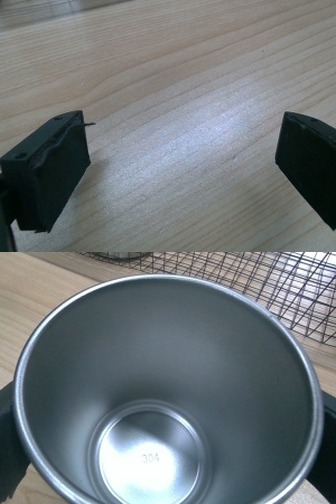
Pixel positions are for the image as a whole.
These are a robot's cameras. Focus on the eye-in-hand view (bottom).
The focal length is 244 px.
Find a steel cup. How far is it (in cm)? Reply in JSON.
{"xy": [166, 398], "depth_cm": 11.9}
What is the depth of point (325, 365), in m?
0.194
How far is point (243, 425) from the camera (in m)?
0.089
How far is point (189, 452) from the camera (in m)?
0.108
